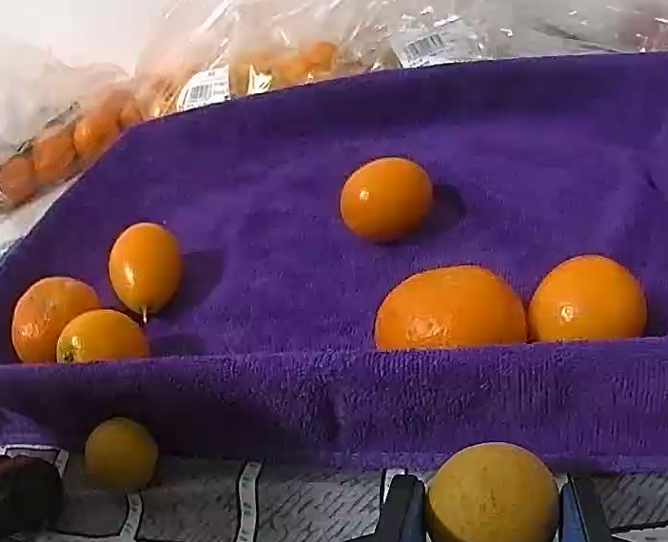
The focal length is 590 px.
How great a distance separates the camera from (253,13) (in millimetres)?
382

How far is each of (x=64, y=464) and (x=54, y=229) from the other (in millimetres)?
138

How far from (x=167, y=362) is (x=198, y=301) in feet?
0.258

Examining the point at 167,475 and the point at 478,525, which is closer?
the point at 478,525

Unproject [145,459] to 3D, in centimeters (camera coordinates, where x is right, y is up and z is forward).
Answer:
(-5.9, -5.4, 16.5)

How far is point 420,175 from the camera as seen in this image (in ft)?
0.720

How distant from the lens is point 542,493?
9.9cm

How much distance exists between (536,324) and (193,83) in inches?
13.43

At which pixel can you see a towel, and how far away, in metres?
(578, 145), 0.253 metres

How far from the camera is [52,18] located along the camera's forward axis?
1.615ft

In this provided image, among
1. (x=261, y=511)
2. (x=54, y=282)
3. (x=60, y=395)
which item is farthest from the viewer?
(x=54, y=282)

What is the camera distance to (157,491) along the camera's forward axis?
0.169m

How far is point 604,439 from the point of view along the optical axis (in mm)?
123

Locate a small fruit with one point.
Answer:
(121, 452)

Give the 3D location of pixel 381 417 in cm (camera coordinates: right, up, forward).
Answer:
(1.1, -3.6, 14.0)

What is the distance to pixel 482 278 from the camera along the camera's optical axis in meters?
0.152

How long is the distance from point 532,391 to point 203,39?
0.370 metres

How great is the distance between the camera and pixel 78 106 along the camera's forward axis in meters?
0.434

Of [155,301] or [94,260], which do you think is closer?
[155,301]

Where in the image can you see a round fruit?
[494, 504]
